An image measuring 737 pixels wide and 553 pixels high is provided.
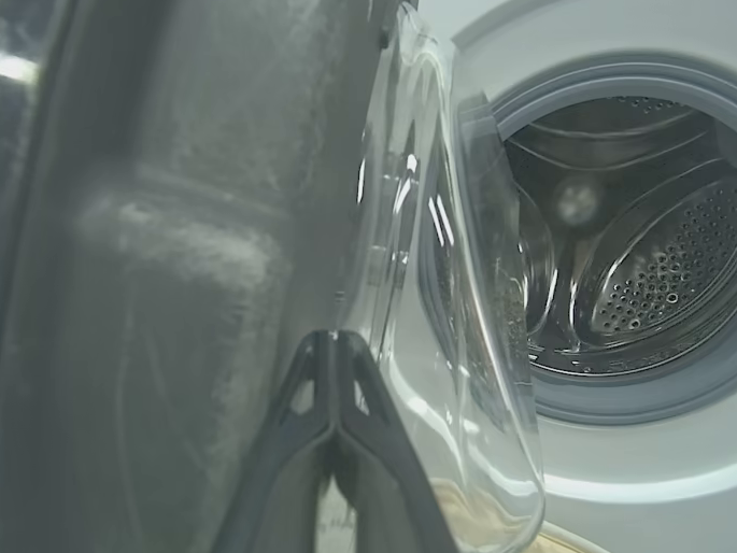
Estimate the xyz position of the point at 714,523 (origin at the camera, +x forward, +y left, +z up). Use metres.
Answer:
(0.499, -0.322, -0.231)

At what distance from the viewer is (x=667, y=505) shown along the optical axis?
19.98 inches

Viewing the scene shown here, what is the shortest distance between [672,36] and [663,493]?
1.330 ft

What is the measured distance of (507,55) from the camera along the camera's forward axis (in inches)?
17.69

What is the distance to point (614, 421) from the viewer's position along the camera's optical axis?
1.709 ft

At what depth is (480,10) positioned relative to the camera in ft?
1.403

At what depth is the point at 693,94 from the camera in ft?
1.367

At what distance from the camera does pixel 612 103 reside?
450 millimetres

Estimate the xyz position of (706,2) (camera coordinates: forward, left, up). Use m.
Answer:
(0.397, -0.246, 0.200)

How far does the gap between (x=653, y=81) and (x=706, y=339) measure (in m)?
0.228

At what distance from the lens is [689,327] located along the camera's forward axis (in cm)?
47.9

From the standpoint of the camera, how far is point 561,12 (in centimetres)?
42.8

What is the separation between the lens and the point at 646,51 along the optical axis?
0.422m

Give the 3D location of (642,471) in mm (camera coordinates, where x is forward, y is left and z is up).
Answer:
(526, -266, -192)
